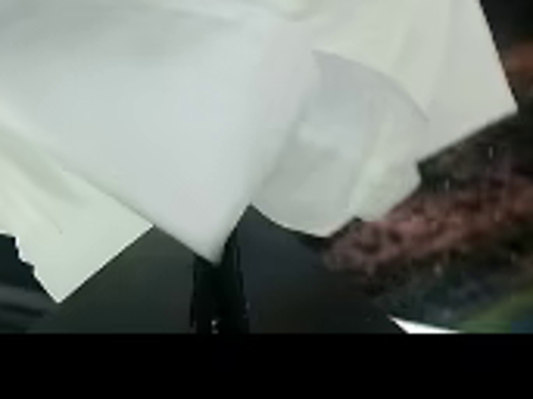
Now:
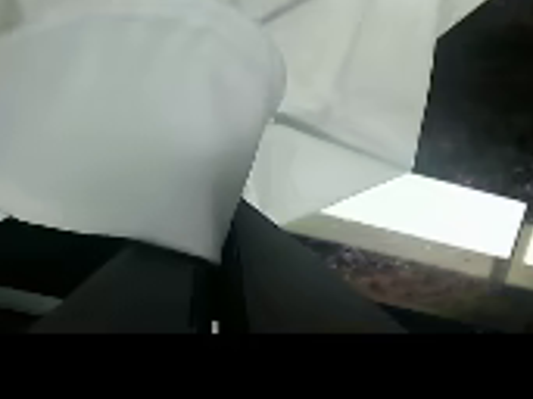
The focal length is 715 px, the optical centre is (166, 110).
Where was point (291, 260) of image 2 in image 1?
on the gripper
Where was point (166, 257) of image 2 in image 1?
on the gripper
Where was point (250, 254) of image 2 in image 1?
on the gripper
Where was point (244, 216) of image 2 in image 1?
on the gripper
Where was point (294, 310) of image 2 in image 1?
on the gripper
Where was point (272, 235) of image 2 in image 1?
on the gripper
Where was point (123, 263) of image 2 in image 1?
on the gripper
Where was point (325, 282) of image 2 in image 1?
on the gripper
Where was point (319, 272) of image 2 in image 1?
on the gripper
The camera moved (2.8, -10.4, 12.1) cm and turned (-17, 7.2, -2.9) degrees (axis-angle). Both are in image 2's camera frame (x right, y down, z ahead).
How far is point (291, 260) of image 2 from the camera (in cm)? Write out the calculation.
Same point in image 1: it moves with the camera, so can't triangulate
Depth ≈ 13.2 cm
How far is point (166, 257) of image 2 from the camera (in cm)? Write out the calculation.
Same point in image 1: it moves with the camera, so can't triangulate
Depth ≈ 13.2 cm
